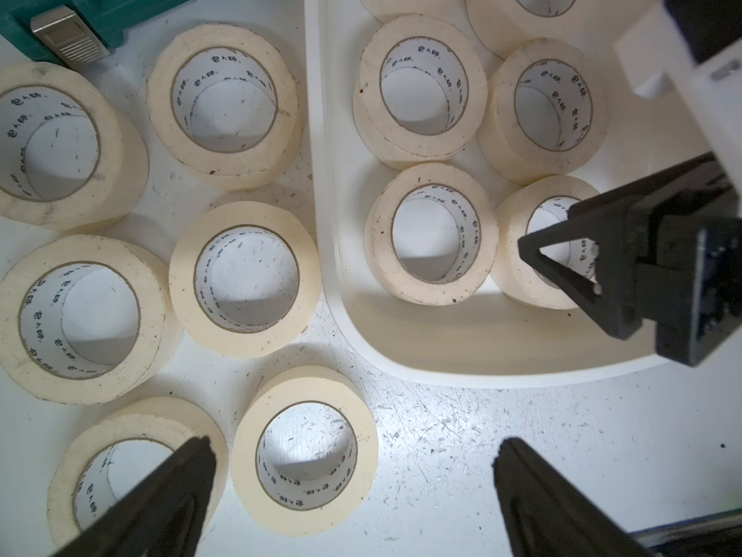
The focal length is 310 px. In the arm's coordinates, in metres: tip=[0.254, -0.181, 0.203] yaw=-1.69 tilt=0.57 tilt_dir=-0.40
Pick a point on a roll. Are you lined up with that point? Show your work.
Roll: at (30, 101)
Going straight down, the gripper lands at: (319, 352)
Offset right in the picture ≈ -0.222 m
Offset up in the picture ≈ 0.187 m
Picture right, in the arm's axes = (cos(yaw), sin(yaw)) = (cos(-1.69), sin(-1.69)) = (-0.119, -0.993)
Picture up, in the arm's axes = (-sin(yaw), cos(yaw)) = (0.993, -0.119)
Move = offset right × picture right + offset up × picture up = -0.222 × (-0.119, -0.993) + 0.187 × (0.993, -0.119) = (0.212, 0.198) m
New position = tip + move = (0.254, -0.181) + (0.212, 0.198) = (0.466, 0.017) m
Distance to move = √(0.212² + 0.198²) = 0.290 m
Lined up (within 0.02 m)? 0.290 ≥ 0.02, so no
